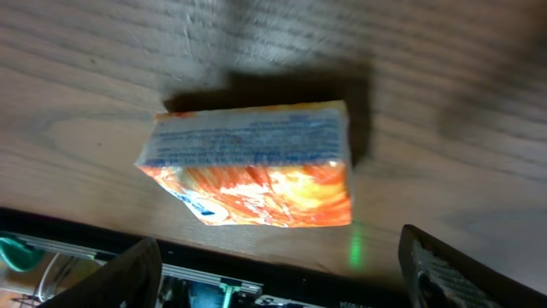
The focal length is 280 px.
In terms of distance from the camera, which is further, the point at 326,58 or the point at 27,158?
the point at 27,158

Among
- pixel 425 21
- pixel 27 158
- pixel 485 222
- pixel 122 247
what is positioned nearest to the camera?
pixel 425 21

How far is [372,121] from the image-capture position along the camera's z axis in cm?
10.2

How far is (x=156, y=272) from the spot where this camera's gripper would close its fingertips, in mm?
40

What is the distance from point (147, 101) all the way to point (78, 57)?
2.7 cm

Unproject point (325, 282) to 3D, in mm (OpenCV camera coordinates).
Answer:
(56, 134, 286)

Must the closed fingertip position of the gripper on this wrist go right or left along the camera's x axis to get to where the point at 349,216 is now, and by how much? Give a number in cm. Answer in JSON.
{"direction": "right", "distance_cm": 3.2}

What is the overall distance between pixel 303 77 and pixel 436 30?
39mm

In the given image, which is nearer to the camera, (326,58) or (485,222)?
(326,58)

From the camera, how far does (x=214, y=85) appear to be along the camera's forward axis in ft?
0.331

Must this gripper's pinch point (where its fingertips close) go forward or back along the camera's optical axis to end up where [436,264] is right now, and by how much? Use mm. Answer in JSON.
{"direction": "back", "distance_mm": 20}

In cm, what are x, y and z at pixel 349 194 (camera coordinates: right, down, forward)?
(2.8, 1.5, 9.9)

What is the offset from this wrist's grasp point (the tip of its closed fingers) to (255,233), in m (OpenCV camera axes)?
(-0.012, 0.028, 0.121)

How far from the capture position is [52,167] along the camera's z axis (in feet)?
0.583

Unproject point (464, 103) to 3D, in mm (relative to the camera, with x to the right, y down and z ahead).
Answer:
(63, -16, 89)

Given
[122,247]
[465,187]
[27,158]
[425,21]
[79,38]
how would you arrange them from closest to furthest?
[425,21] → [79,38] → [465,187] → [27,158] → [122,247]

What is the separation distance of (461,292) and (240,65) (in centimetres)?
8.8

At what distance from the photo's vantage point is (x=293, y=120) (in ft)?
0.308

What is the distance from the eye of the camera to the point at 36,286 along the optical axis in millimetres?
301

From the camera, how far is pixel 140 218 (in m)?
0.231

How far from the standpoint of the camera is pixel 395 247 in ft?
0.646

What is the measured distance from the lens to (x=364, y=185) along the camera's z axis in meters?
0.137

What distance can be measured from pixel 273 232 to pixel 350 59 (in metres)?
0.154

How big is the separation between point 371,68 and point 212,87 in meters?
0.055

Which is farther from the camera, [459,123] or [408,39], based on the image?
[459,123]

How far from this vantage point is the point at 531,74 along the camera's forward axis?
0.078m

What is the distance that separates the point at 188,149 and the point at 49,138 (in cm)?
10.5
